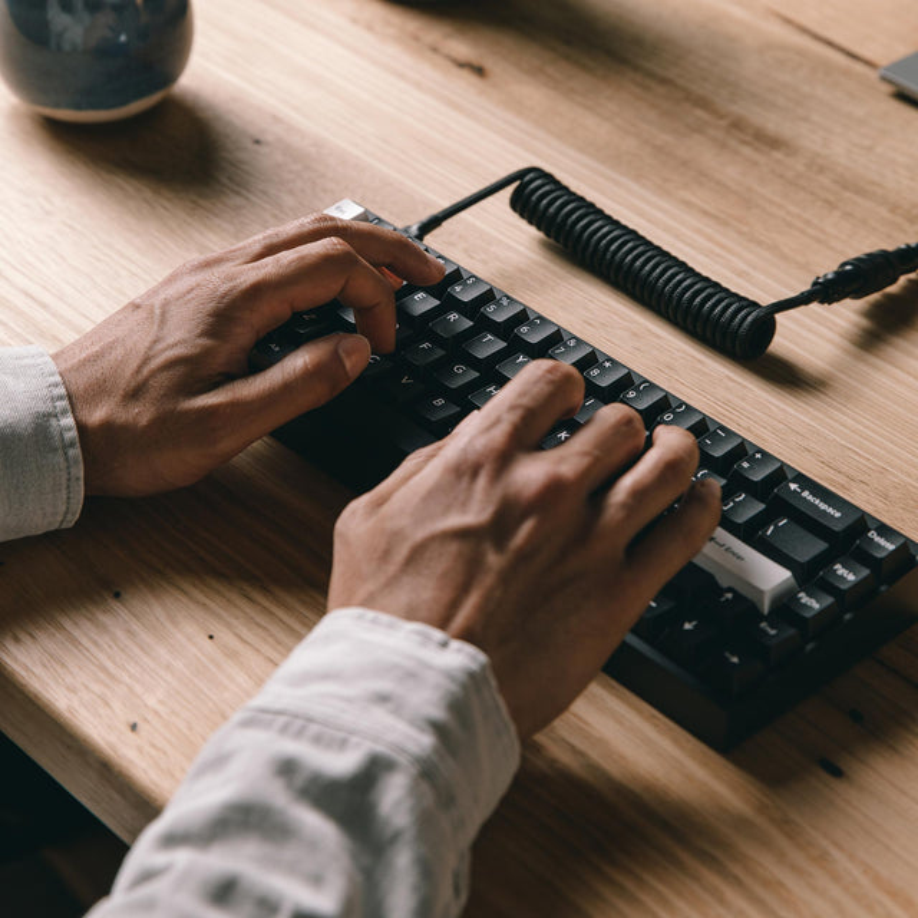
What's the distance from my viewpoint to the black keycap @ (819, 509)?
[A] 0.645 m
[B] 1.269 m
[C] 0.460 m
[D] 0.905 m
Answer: [A]
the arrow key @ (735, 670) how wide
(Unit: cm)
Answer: 1.9 cm.
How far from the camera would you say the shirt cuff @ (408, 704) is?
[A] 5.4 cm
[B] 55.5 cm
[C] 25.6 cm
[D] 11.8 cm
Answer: [B]
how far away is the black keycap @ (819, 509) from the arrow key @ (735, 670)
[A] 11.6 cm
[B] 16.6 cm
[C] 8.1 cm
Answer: [C]
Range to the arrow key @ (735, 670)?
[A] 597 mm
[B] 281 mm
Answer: [A]
